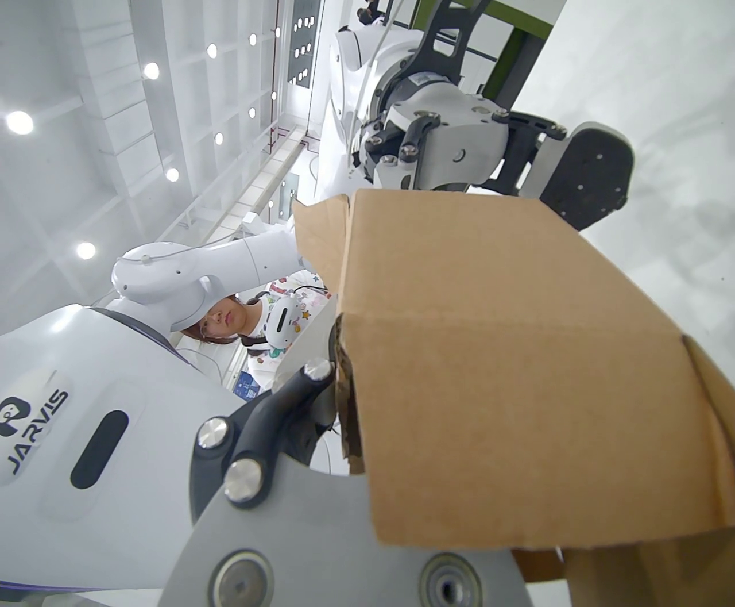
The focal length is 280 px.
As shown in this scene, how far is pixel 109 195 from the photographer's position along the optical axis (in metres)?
3.88

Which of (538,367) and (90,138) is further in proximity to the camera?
(90,138)

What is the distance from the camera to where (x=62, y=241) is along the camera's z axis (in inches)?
132.03

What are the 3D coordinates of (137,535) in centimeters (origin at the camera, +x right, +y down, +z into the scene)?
(-21.0, 23.5, 23.0)

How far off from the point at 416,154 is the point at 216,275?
16.05 inches

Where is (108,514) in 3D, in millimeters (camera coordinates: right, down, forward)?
(-227, 205, 219)

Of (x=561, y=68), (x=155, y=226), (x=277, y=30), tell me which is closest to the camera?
(x=561, y=68)

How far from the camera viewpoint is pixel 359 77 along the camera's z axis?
0.731 feet

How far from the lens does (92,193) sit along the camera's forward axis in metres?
3.66

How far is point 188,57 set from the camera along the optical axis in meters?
4.01

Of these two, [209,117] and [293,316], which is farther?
[209,117]

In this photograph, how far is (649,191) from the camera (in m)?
0.19

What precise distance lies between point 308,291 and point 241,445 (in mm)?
852

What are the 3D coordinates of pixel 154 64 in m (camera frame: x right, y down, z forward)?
(-3.060, -3.364, 3.752)

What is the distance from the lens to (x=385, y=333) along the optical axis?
6.0 cm

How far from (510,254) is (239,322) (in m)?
0.87

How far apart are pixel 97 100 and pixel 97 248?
6.587ft

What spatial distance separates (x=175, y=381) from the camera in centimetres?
31.2

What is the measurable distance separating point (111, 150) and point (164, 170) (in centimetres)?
80.7

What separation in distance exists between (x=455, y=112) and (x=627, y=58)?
216 mm

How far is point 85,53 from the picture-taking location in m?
2.97

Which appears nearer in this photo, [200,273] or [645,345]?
[645,345]

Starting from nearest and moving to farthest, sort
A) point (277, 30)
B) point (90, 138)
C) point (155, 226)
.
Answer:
point (90, 138) < point (155, 226) < point (277, 30)
